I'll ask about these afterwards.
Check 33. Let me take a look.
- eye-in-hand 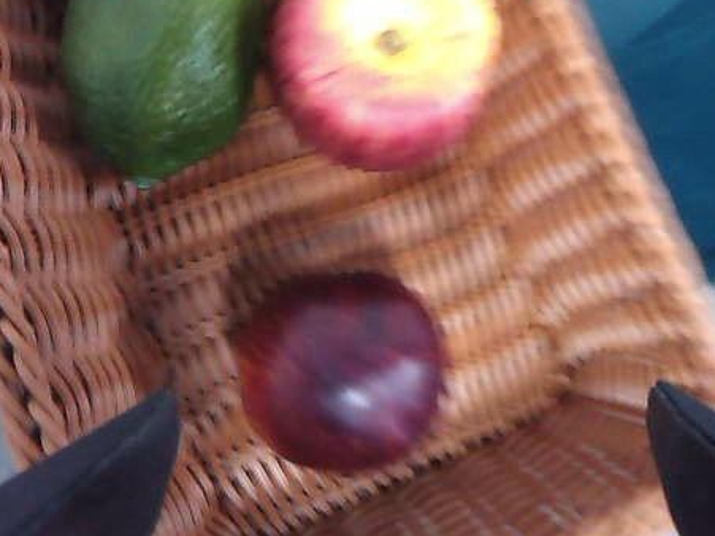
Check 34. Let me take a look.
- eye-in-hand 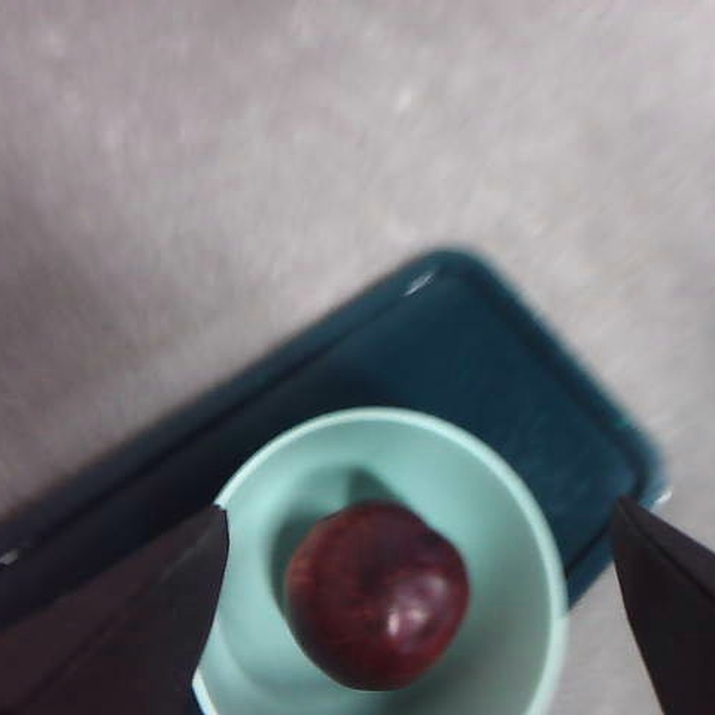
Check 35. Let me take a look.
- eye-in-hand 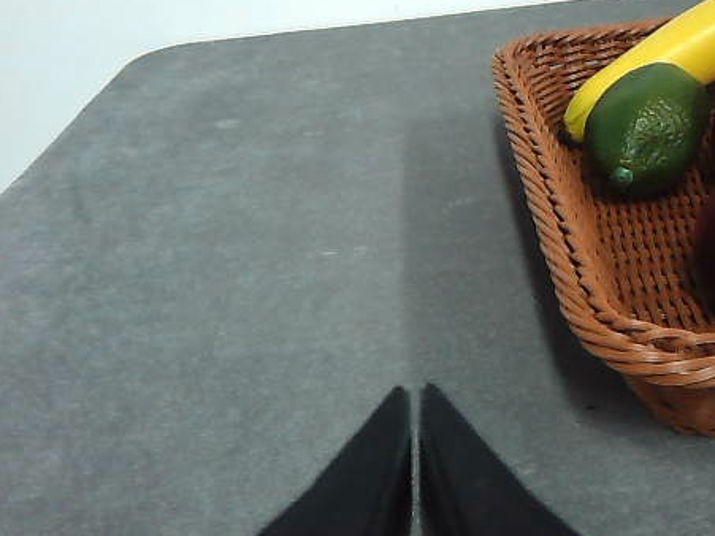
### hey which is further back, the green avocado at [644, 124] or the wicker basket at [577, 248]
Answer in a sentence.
The green avocado is the more distant one.

